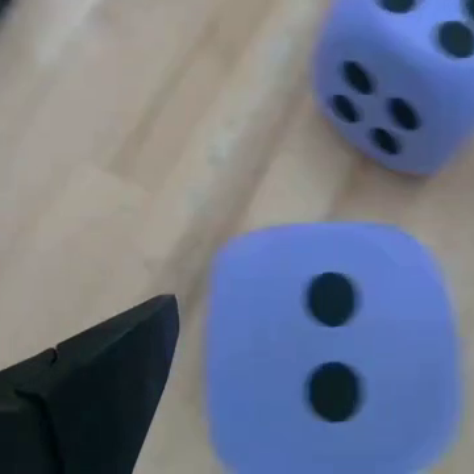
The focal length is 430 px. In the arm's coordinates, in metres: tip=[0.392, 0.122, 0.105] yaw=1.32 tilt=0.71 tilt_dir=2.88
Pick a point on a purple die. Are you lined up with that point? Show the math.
Purple die: at (345, 340)
Going straight down, the gripper lands at: (329, 323)
Gap right in the picture: about 0.004 m
Gap up in the picture: about -0.005 m
Picture right, in the arm's axes = (cos(yaw), sin(yaw)) = (cos(1.32), sin(1.32)) = (0.248, 0.969)
Picture up, in the arm's axes = (-sin(yaw), cos(yaw)) = (-0.969, 0.248)
Move = gap right * picture right + gap up * picture up = 0.004 * (0.248, 0.969) + (-0.005) * (-0.969, 0.248) = (0.006, 0.003) m
New position = tip + move = (0.392, 0.122) + (0.006, 0.003) = (0.398, 0.125) m
Length of the move = sqrt(0.006^2 + 0.003^2) = 0.007 m
Lined up (within 0.02 m)? 0.007 < 0.02, so yes
